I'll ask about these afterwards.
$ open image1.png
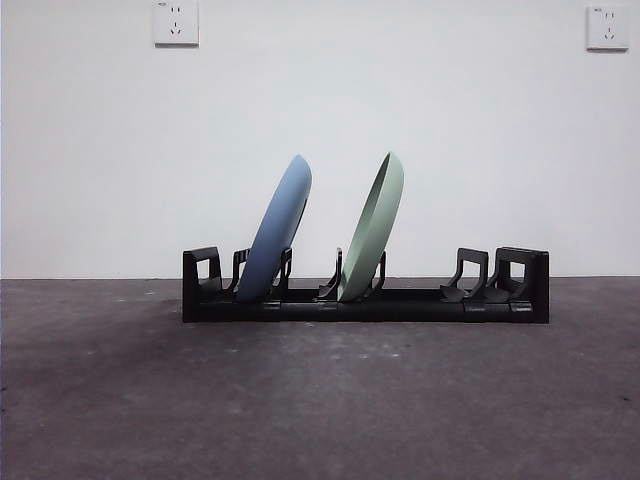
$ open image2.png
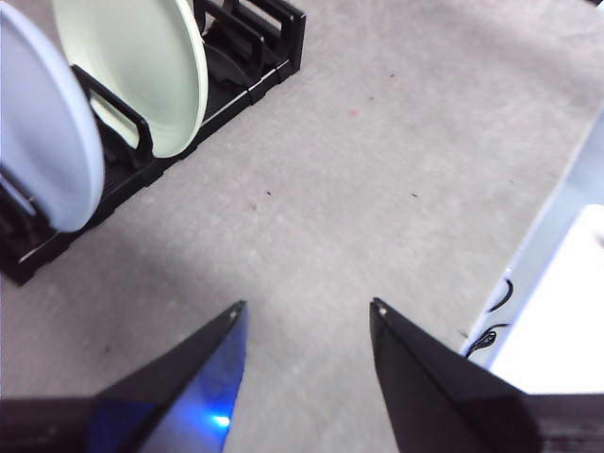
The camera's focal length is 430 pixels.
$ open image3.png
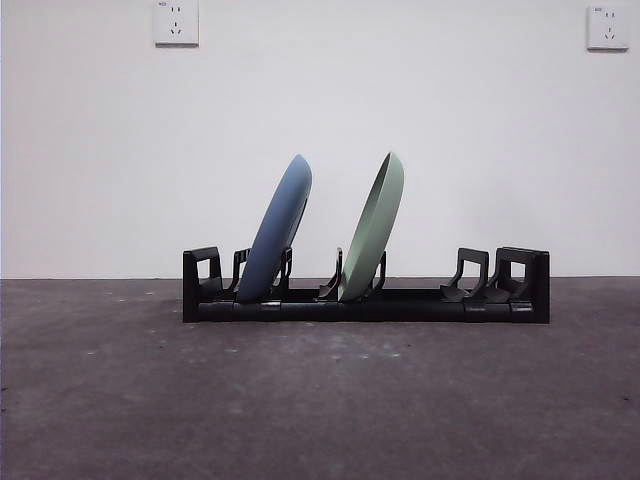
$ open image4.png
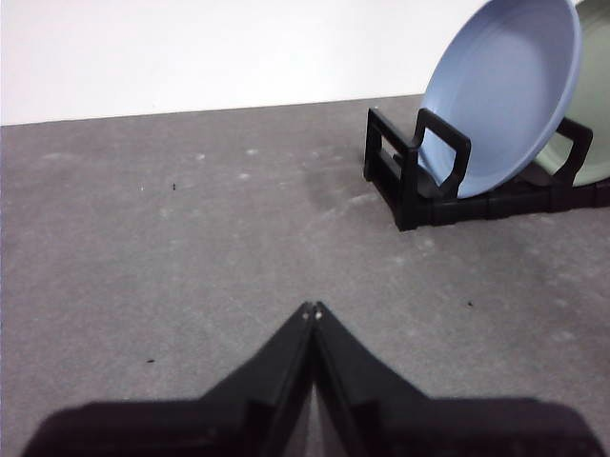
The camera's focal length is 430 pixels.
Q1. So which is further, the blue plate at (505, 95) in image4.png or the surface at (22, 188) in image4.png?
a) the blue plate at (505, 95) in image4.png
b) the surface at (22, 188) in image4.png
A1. b) the surface at (22, 188) in image4.png

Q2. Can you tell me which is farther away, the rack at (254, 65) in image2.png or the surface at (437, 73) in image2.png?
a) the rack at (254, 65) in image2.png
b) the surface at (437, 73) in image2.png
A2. b) the surface at (437, 73) in image2.png

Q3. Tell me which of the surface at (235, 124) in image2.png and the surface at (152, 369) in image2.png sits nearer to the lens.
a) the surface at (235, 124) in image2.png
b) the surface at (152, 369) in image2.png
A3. b) the surface at (152, 369) in image2.png

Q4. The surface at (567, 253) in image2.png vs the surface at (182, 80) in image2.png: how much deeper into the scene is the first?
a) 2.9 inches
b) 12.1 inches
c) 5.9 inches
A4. a) 2.9 inches

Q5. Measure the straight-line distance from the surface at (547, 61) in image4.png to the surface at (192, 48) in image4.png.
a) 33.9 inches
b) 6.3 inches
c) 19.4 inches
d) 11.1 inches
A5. c) 19.4 inches

